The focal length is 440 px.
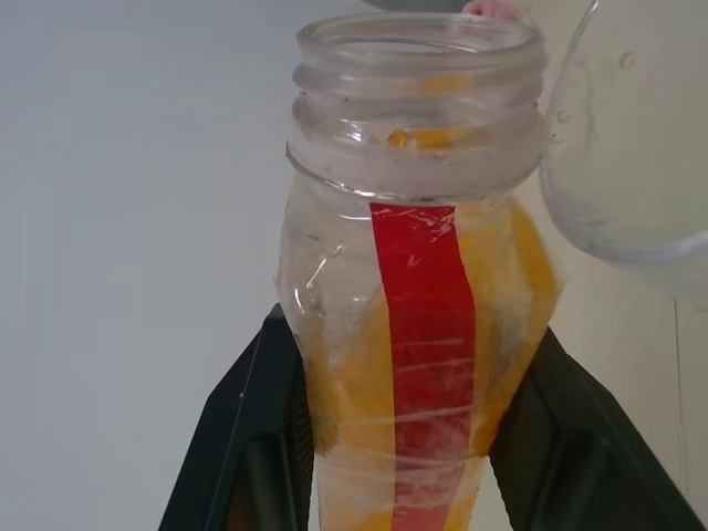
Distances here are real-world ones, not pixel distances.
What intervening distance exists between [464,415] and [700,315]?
20.9 centimetres

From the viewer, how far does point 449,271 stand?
0.206 feet

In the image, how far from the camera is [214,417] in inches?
2.39

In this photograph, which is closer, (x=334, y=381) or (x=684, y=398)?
(x=334, y=381)

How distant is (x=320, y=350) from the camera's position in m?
0.064

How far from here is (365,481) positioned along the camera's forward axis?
0.244ft

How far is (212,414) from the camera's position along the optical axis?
0.201ft

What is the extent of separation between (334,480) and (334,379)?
0.025 metres

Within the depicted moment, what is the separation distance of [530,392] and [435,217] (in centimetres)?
2.9

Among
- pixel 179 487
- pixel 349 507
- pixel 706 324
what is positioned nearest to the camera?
pixel 179 487

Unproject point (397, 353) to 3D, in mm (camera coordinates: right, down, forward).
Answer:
(6, 12, 61)

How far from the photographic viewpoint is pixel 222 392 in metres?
0.063

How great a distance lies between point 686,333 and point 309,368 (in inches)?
8.96

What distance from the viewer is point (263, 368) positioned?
6.5 cm

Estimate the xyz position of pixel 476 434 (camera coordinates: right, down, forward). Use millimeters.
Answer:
(19, 26, 69)

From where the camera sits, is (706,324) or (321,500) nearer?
(321,500)

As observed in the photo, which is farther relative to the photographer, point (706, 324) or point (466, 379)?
point (706, 324)

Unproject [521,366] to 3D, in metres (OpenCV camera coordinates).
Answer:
(0.025, 0.014, 0.064)

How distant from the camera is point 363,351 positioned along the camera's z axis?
0.200ft

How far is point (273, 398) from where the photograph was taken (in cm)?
6.0

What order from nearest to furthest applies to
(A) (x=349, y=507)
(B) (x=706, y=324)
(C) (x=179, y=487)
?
(C) (x=179, y=487), (A) (x=349, y=507), (B) (x=706, y=324)

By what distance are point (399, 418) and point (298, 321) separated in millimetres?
21
